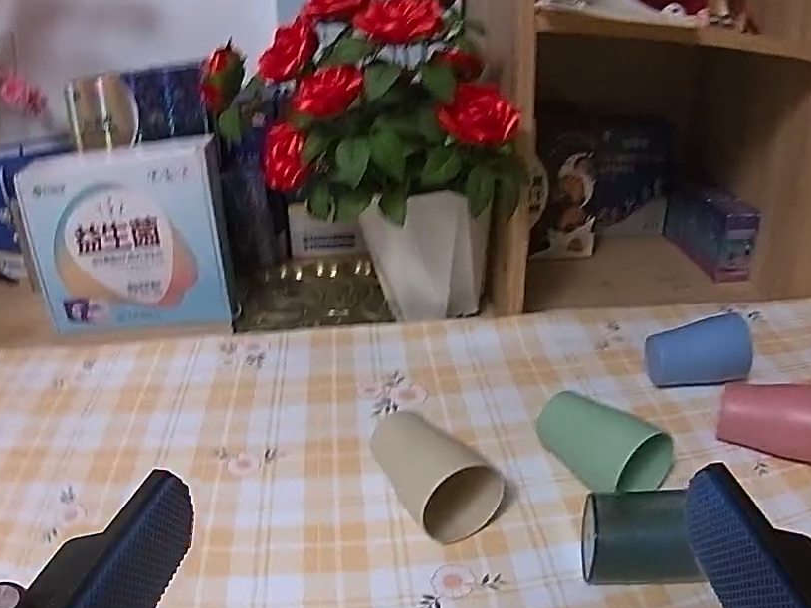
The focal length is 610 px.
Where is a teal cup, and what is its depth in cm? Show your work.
Position in the image: (613, 449)
Opposite edges: (586, 487), (617, 410)
Span in the image = √((617 − 586)² + (487 − 410)²) = 83 px
Real span ≈ 6.6 cm
Distance from the camera = focal length × real span / span in the image = 610 × 6.6 / 83 = 48.5 cm
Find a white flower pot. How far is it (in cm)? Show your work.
Position in the image: (430, 260)
Opposite edges: (374, 262), (486, 250)
Span in the image = √((486 − 374)² + (262 − 250)²) = 113 px
Real span ≈ 13.4 cm
Distance from the camera = focal length × real span / span in the image = 610 × 13.4 / 113 = 72.3 cm
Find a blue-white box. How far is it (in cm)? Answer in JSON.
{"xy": [126, 238], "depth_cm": 71.2}
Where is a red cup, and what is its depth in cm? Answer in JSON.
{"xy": [784, 422], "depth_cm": 47.7}
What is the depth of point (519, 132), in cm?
63.1
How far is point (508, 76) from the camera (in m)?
0.634
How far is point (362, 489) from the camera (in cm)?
49.2
